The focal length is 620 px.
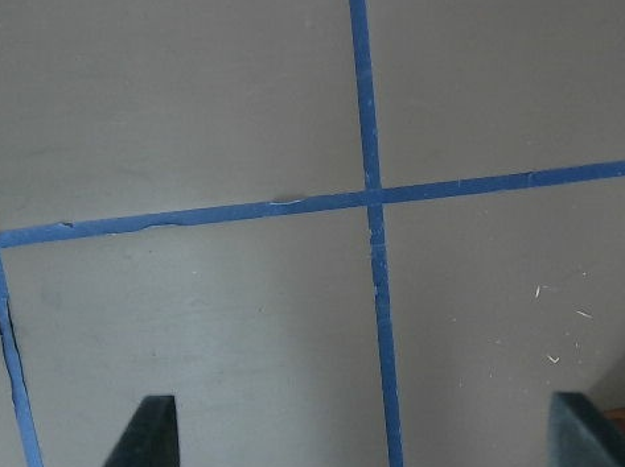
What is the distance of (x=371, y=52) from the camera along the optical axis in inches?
14.55

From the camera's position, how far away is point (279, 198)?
1.255ft

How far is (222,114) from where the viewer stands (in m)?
0.373

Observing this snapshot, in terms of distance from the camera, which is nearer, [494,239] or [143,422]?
[143,422]

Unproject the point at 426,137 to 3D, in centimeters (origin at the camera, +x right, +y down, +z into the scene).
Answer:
(7.0, -5.9, 37.9)

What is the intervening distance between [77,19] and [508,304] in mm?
315

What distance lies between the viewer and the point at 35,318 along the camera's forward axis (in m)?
0.391

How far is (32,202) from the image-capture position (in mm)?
378

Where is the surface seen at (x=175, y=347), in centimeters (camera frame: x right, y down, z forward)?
(-8.8, 7.4, 39.7)

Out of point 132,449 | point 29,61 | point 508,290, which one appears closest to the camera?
point 132,449

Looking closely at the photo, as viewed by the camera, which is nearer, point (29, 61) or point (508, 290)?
point (29, 61)

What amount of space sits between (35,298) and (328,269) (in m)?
0.185

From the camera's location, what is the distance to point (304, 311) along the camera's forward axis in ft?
1.297

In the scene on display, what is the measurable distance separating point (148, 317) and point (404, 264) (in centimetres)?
16.6

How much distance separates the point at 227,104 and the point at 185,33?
4.7 cm

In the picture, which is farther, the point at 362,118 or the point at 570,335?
the point at 570,335

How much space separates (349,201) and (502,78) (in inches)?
4.66

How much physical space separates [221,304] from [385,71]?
176 millimetres

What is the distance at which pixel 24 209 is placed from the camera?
14.92 inches

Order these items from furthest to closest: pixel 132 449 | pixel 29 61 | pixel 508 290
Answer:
pixel 508 290 → pixel 29 61 → pixel 132 449

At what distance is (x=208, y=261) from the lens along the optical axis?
0.388 metres

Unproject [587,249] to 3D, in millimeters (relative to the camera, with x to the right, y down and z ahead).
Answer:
(176, 11, 394)

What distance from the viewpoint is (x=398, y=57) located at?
1.216 ft
